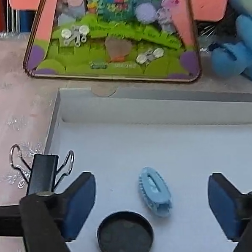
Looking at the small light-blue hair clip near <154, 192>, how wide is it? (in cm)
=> 1.8 cm
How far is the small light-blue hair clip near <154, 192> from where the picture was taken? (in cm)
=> 20.1 cm
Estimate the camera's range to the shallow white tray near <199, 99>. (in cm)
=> 26.6 cm
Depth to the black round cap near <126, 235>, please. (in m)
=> 0.177 m
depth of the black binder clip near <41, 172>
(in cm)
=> 17.2 cm
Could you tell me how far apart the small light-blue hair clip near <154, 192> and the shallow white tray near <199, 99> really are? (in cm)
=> 9.8 cm
